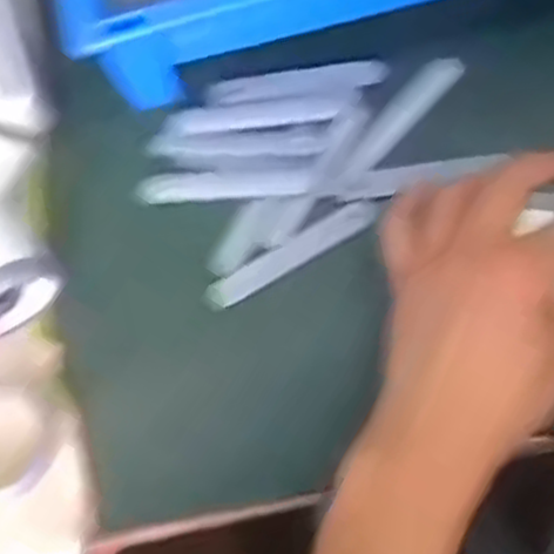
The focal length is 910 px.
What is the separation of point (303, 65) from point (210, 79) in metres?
0.054

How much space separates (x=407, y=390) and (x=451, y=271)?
56mm

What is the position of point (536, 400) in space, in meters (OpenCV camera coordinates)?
(0.106, 0.050, 0.376)

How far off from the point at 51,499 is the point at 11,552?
0.121 feet

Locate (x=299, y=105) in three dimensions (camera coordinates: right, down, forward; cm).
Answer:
(1.3, -9.7, 51.1)

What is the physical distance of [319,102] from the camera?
1.671ft

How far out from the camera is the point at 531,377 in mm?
376

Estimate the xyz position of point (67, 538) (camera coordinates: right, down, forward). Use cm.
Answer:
(-10.2, 12.7, 45.4)

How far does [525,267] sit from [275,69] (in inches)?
8.15

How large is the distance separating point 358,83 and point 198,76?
9.2 centimetres

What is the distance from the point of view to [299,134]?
0.504m

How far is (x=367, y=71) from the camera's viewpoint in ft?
1.700

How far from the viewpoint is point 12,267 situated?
0.456 metres

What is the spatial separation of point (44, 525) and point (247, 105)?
24.7 centimetres

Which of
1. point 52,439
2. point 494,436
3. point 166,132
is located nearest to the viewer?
point 494,436

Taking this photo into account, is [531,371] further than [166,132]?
No

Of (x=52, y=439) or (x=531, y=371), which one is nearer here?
(x=531, y=371)

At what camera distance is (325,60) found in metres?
0.521

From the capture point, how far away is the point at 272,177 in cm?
49.6

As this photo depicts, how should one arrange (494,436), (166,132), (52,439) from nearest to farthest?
1. (494,436)
2. (52,439)
3. (166,132)

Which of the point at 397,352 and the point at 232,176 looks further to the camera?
the point at 232,176

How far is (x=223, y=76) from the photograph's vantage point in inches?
20.39

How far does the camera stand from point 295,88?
1.689ft
